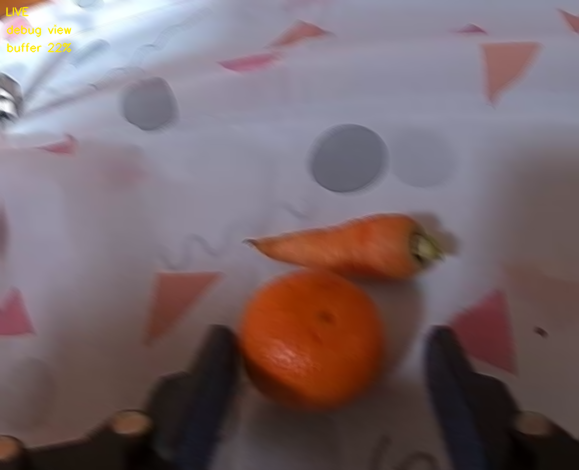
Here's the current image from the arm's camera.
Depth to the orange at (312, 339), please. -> 4.2 inches
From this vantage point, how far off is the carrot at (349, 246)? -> 5.4 inches
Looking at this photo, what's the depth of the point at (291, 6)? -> 9.9 inches
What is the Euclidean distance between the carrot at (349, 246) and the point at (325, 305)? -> 1.3 inches
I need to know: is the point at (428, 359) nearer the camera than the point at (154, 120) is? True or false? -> true
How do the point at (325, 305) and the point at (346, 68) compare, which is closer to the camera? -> the point at (325, 305)
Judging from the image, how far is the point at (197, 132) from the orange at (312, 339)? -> 5.0 inches
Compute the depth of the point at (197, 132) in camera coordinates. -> 7.9 inches
